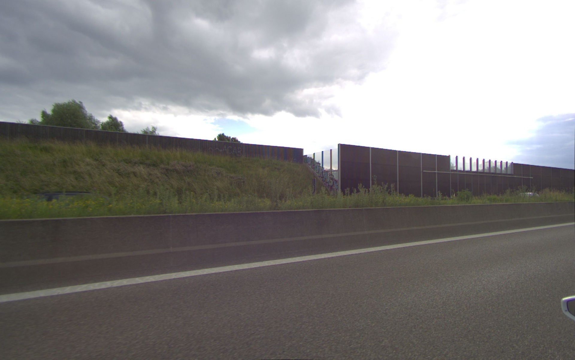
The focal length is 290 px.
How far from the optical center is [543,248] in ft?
24.0

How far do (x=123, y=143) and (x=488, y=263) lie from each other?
35.8m

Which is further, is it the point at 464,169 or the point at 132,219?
the point at 464,169

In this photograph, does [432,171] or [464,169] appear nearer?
[432,171]

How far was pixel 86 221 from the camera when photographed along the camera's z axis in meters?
4.89

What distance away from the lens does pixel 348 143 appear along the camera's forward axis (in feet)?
116

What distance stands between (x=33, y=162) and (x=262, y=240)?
2915cm

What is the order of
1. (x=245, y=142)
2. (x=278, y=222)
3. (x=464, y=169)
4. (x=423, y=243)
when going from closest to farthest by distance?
(x=278, y=222) < (x=423, y=243) < (x=245, y=142) < (x=464, y=169)

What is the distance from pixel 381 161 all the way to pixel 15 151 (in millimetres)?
38244

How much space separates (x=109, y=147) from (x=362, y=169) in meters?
28.3

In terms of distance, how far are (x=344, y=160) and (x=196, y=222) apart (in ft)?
100.0

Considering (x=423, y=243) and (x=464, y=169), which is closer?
(x=423, y=243)

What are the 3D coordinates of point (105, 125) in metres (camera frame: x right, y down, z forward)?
(-24.35, -7.14, 38.92)

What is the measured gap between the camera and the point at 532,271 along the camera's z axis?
5299 mm

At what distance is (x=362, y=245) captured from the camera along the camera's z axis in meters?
7.52

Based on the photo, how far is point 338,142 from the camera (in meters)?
34.6

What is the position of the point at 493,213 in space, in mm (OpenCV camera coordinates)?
(8053, 1177, 11657)

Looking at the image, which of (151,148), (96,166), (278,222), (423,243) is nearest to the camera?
(278,222)

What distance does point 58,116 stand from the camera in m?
31.6

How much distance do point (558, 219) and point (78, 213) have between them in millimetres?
18743

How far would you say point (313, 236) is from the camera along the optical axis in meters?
7.11

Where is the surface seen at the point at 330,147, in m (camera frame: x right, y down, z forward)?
(5.37, -4.37, 39.08)

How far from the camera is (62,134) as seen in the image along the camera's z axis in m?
30.3
